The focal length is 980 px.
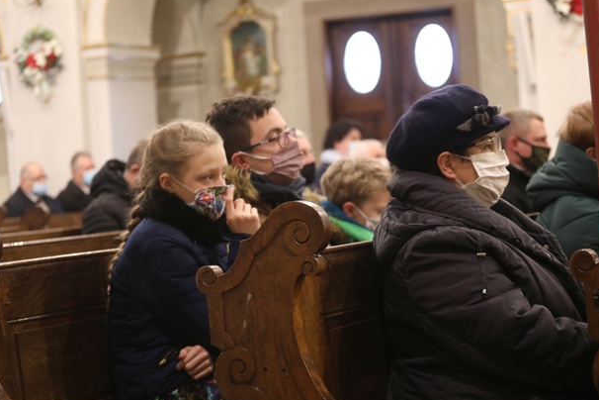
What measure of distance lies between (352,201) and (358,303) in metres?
1.29

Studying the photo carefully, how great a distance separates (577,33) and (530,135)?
3.41 meters

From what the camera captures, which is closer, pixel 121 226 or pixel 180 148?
pixel 180 148

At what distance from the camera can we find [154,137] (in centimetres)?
347

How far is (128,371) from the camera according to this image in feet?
10.7

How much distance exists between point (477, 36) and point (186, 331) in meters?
9.77

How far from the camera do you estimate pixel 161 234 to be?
323cm

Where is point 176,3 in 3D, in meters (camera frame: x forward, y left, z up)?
(13.65, 1.71, 2.73)

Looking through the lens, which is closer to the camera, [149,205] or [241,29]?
[149,205]

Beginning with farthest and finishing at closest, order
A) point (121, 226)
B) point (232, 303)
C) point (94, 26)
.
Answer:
point (94, 26) > point (121, 226) > point (232, 303)

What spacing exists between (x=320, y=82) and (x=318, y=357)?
10430 millimetres

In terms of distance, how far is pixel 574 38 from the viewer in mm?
8700

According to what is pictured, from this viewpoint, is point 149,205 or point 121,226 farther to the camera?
point 121,226

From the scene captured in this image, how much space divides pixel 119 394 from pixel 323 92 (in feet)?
32.6

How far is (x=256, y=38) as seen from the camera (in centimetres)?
1354

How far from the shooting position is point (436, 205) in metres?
2.86

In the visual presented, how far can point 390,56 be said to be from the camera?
13.0 metres

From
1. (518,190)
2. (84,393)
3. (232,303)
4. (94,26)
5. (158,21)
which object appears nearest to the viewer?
(232,303)

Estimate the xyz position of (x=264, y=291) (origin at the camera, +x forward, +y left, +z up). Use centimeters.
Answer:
(286, 10, -27)

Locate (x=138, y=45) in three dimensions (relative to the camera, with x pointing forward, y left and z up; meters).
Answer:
(12.06, 1.97, 1.90)

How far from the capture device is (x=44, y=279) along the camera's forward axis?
3445 mm

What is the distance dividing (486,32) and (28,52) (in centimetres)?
563

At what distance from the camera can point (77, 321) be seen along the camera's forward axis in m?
3.55
